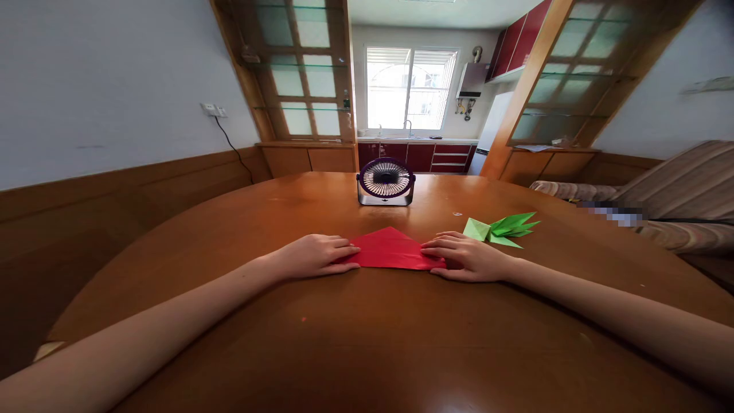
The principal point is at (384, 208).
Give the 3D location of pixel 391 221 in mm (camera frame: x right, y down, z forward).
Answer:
(18, 45, 464)

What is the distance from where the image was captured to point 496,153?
184.0 cm

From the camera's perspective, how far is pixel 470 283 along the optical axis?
10.70 inches

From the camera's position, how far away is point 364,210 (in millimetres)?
515

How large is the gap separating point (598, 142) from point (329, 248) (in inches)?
113.17

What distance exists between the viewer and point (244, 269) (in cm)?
23.2

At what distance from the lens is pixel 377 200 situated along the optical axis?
1.848ft

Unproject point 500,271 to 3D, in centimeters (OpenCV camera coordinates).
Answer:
(17.2, 12.5, 26.9)

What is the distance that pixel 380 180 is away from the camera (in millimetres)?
520

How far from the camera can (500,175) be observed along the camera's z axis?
1.78m

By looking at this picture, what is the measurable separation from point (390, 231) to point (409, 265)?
0.12 m

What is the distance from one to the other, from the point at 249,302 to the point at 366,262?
16.4cm

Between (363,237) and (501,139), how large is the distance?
6.910 feet

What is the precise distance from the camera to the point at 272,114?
175.2 cm

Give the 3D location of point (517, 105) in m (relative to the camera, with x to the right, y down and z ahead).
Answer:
(1.173, -1.192, 1.608)

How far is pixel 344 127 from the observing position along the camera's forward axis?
1829mm
